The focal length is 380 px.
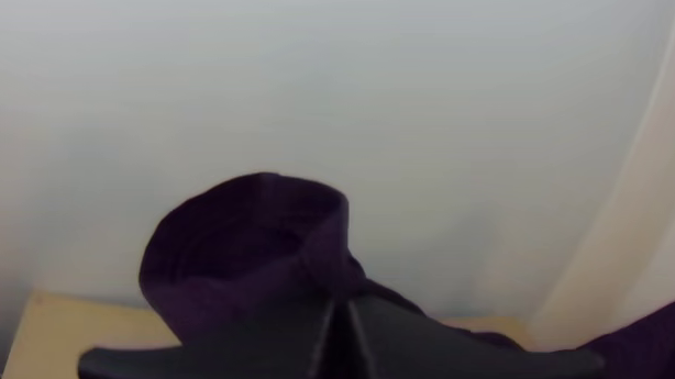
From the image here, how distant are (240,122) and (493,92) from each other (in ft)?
1.475

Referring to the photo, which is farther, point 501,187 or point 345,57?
point 501,187

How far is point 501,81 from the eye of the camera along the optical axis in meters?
0.638

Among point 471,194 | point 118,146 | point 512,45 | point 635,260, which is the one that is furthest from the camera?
point 635,260

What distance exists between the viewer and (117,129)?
19.10 inches

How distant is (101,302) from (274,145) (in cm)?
46.2

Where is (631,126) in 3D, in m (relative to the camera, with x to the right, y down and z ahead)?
(0.834, -0.184, 0.830)

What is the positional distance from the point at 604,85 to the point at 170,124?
921 millimetres

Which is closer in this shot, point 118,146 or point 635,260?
point 118,146

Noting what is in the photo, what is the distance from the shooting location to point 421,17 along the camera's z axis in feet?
1.767

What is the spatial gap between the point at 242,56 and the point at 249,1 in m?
0.079

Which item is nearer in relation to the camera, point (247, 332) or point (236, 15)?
point (247, 332)

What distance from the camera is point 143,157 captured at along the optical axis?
0.519 metres

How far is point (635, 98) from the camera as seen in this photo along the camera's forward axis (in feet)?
2.562

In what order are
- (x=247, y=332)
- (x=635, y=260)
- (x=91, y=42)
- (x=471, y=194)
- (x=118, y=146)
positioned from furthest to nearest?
(x=635, y=260), (x=471, y=194), (x=118, y=146), (x=91, y=42), (x=247, y=332)

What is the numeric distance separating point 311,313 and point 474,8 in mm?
622

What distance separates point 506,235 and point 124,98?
846 millimetres

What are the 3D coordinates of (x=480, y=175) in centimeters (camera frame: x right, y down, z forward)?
(29.1, -3.0, 73.4)

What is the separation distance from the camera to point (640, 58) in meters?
0.722

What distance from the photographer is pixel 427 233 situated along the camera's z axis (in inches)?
30.26

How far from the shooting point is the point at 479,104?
650mm

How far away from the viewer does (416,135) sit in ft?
2.114

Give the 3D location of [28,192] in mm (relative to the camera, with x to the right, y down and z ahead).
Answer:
(-508, 2, 471)
